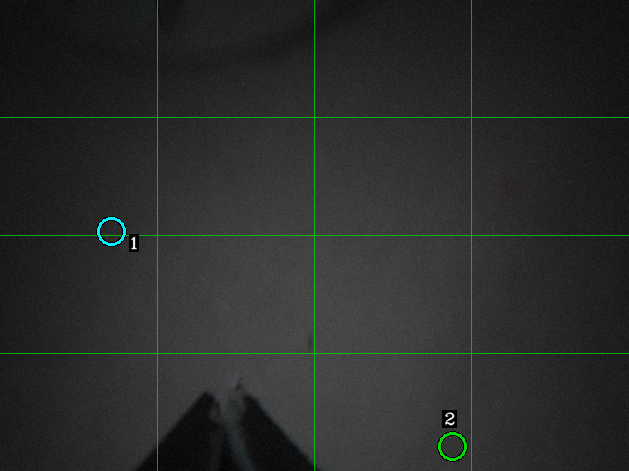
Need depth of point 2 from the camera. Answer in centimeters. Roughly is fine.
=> 39 cm.
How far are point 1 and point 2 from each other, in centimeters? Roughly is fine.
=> 20 cm.
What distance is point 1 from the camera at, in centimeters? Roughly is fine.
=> 39 cm.
